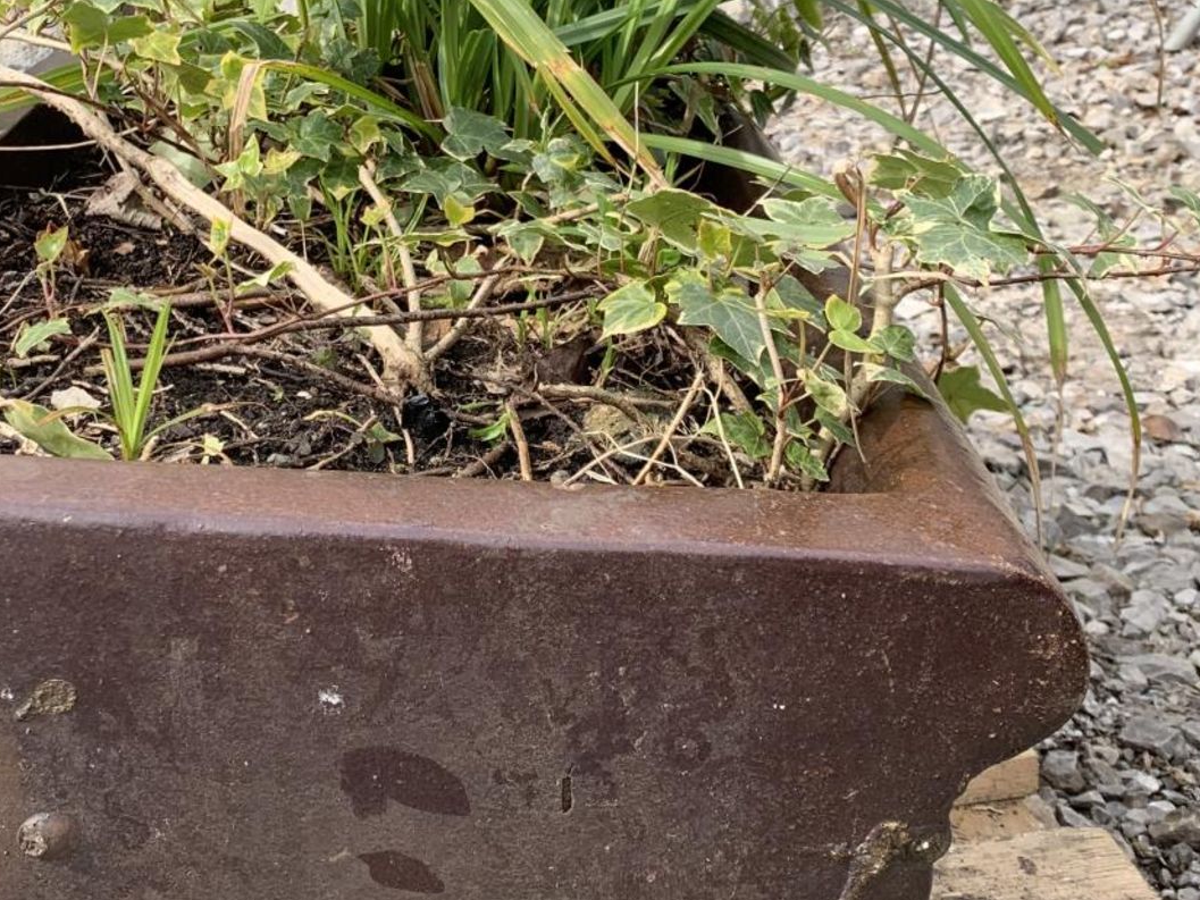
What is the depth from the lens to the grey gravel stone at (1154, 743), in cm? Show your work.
Edges: (1121, 724), (1191, 754)
Actual size across the line of sight ~ 7.6 cm
Apparent size = sqrt((1191 - 1121)**2 + (754 - 724)**2) = 76 px
Focal length ~ 1510 px
Distance from the camera = focal length * actual size / apparent size = 1510 * 7.6 / 76 = 151.0 cm
